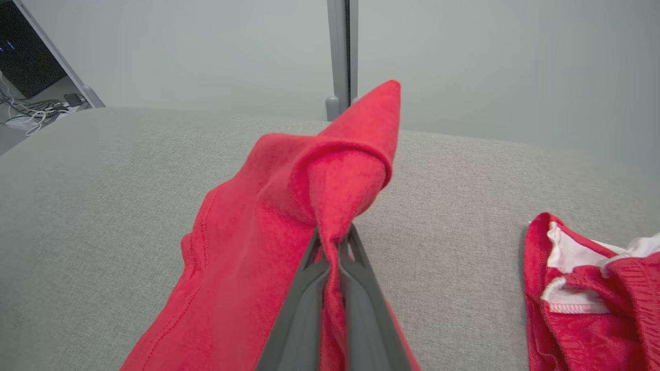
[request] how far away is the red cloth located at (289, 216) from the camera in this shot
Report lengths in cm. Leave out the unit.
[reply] 12.3
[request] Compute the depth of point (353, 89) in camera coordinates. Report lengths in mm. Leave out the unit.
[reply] 649
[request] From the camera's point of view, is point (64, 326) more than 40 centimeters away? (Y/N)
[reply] N.
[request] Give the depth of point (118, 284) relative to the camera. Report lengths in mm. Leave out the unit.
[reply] 231
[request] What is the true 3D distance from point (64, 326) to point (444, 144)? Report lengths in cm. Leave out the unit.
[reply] 45.5
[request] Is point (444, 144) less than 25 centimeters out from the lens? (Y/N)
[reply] N.
